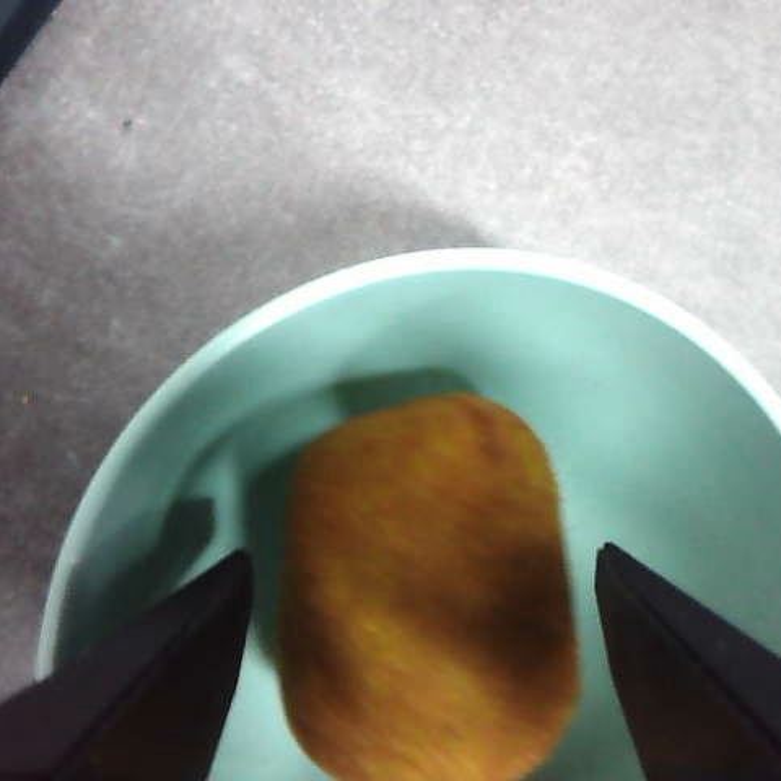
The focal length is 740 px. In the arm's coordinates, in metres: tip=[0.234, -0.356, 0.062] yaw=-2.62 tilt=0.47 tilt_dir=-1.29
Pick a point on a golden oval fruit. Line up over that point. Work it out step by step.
Golden oval fruit: pixel (428, 591)
Going straight down, the gripper lands at: (433, 568)
Gap right in the picture ≈ -0.001 m
Gap up in the picture ≈ -0.003 m
Picture right, in the arm's axes = (cos(yaw), sin(yaw)) = (cos(-2.62), sin(-2.62)) = (-0.867, -0.498)
Picture up, in the arm's axes = (-sin(yaw), cos(yaw)) = (0.498, -0.867)
Move = gap right * picture right + gap up * picture up = -0.001 * (-0.867, -0.498) + (-0.003) * (0.498, -0.867) = (-0.001, 0.003) m
Target = tip + move = (0.234, -0.356) + (-0.001, 0.003) = (0.233, -0.353) m
Length of the move = sqrt((-0.001)^2 + 0.003^2) = 0.003 m
Lined up already (within 0.02 m)? 0.003 < 0.02, so yes
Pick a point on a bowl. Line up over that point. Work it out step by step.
Bowl: pixel (676, 425)
Going straight down, the gripper lands at: (433, 568)
Gap right in the picture ≈ 0.044 m
Gap up in the picture ≈ 0.023 m
Picture right, in the arm's axes = (cos(yaw), sin(yaw)) = (cos(-2.62), sin(-2.62)) = (-0.867, -0.498)
Picture up, in the arm's axes = (-sin(yaw), cos(yaw)) = (0.498, -0.867)
Move = gap right * picture right + gap up * picture up = 0.044 * (-0.867, -0.498) + 0.023 * (0.498, -0.867) = (-0.027, -0.042) m
Target = tip + move = (0.234, -0.356) + (-0.027, -0.042) = (0.207, -0.398) m
Length of the move = sqrt((-0.027)^2 + (-0.042)^2) = 0.050 m
Lined up already (within 0.02 m)? 0.050 >= 0.02, so no
